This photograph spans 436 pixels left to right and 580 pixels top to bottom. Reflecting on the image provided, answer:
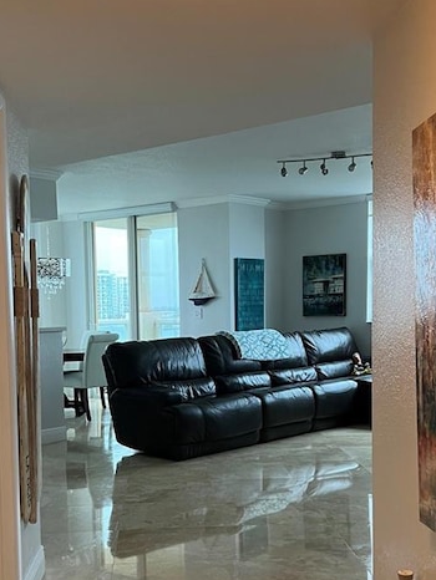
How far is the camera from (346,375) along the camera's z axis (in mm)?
8184

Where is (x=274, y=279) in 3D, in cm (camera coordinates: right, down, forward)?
(78, -13, 1010)

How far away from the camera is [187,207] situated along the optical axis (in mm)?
9867

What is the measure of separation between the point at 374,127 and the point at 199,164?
515 cm

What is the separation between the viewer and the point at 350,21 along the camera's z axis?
7.86ft

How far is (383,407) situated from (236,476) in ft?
11.0

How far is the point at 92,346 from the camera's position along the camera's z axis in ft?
26.6

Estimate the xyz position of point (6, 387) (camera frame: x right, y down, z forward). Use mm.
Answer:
(-888, 411, 2989)

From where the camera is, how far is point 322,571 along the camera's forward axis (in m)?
3.57

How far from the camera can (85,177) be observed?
8.21 meters

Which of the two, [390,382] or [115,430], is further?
[115,430]

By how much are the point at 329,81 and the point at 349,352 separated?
600 cm

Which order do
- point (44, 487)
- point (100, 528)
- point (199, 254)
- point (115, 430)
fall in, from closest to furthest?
point (100, 528) < point (44, 487) < point (115, 430) < point (199, 254)

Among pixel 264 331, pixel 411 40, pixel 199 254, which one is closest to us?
pixel 411 40

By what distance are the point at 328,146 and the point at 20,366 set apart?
14.3 feet

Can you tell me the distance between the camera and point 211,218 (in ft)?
31.7

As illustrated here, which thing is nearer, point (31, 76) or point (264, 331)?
point (31, 76)

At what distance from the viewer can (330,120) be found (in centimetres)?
577

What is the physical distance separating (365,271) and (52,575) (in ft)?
22.3

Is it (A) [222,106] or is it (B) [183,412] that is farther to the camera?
(B) [183,412]

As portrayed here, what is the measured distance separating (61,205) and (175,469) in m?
5.45

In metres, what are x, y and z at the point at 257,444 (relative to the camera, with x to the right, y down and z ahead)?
(0.37, 1.47, 6.77)

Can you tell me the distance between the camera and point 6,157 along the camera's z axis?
10.3ft
